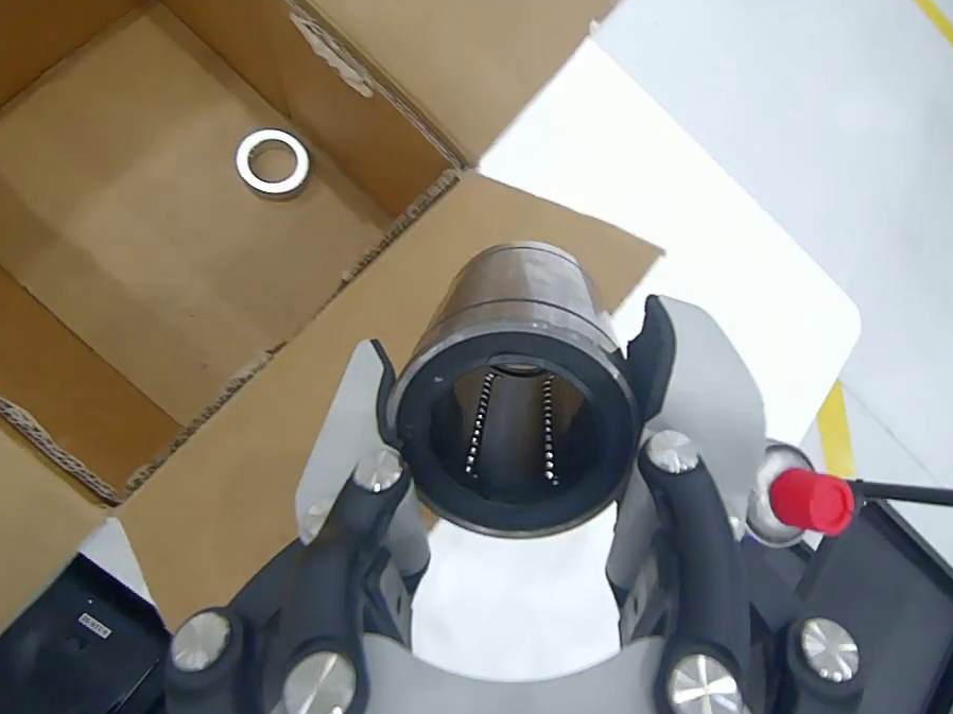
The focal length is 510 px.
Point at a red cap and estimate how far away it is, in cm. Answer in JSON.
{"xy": [816, 502], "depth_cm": 27.0}
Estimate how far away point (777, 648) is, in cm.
7.0
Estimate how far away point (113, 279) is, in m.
0.344
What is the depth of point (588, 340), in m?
0.094
